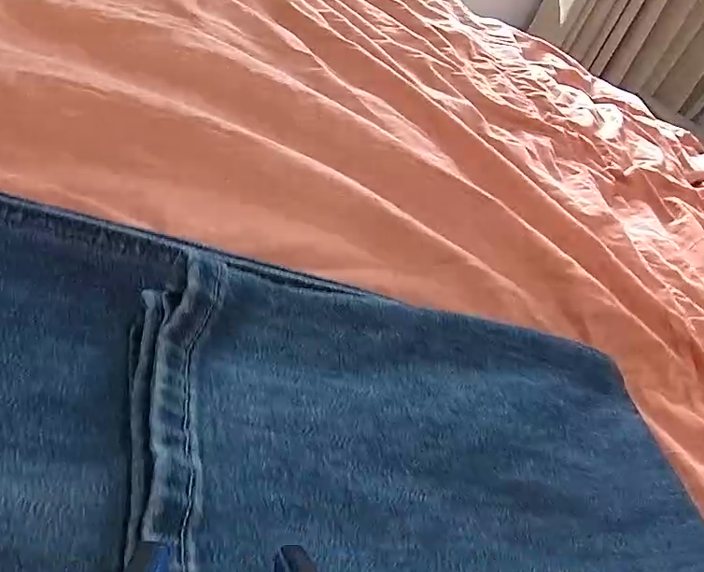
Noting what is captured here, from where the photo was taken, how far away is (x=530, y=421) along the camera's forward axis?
0.989 ft

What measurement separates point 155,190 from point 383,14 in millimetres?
493

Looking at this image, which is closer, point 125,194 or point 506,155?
point 125,194

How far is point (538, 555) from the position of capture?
244 millimetres

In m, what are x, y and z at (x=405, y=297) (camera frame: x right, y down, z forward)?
(0.025, 0.005, 0.319)

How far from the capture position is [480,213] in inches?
16.51

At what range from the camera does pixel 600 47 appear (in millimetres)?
1657

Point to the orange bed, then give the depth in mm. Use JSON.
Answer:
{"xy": [131, 50], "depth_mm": 383}

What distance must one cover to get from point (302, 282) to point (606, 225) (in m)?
0.332

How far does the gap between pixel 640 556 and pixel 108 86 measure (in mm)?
336

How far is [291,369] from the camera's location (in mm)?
252

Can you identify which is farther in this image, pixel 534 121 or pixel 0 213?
pixel 534 121

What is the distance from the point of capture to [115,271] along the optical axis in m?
0.243

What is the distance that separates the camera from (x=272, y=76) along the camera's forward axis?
1.370 ft

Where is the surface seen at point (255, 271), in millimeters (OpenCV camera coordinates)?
(-38, -6, 275)

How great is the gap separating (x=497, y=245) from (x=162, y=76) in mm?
214

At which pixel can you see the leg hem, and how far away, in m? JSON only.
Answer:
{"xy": [174, 425], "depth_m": 0.207}

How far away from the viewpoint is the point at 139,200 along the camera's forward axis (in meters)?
0.286

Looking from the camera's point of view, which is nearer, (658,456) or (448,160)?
(658,456)
